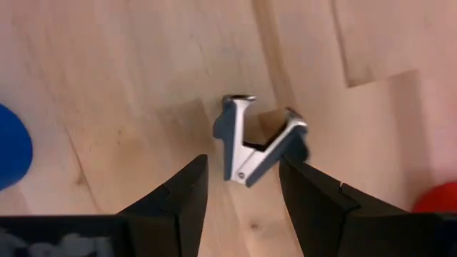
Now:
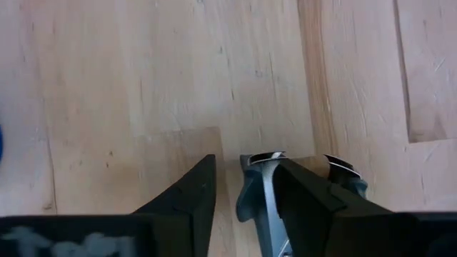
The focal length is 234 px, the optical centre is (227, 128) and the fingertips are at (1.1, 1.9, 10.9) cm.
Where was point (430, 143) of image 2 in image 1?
[363, 86]
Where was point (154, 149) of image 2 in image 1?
[153, 124]
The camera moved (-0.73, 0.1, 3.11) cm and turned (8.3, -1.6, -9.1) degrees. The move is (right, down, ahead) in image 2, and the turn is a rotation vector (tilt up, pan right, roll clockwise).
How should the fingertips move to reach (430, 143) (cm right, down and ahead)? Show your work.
Same point in image 1: (363, 86)
Lens distortion: small
Corrected for the turn = (363, 86) rotated by (-8.3, 1.6, 9.1) degrees = (373, 142)
Disparity in x = 373 - 430 = -57 px
Pixels from centre = 373 - 227 = 146 px
Depth = (focal length · move right - pixels from centre · move ahead) / disparity = (234 · (-0.73) - 146 · 3.11) / (-57) = (-170.82 - 454.06) / (-57) = -624.88 / (-57) = 11.0 cm
Right of the camera ≈ 9.7 cm
Down from the camera ≈ 0.7 cm
Offset = (right, down, depth) - fingertips = (9.7, 0.7, 11.0) - (1.1, 1.9, 10.9) = (8.6, -1.2, 0.1) cm
Would the fingertips close on that exact spot? no
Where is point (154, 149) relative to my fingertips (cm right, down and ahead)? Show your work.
Same point in image 1: (153, 124)
Lens distortion: small
Corrected for the turn = (153, 124) rotated by (-8.3, 1.6, 9.1) degrees = (159, 147)
Disparity in x = 159 - 154 = 5 px, too small to triangulate
Estimated depth ≈ 11.3 cm
Right of the camera = (x - centre x) · depth / focal length = (154 - 227) · 11.3 / 234 = -3.5 cm
Down from the camera = (y - centre y) · depth / focal length = (149 - 128) · 11.3 / 234 = 1.0 cm
Offset = (right, down, depth) - fingertips = (-3.5, 1.0, 11.3) - (1.1, 1.9, 10.9) = (-4.6, -0.9, 0.4) cm
Would the fingertips close on that exact spot? maybe
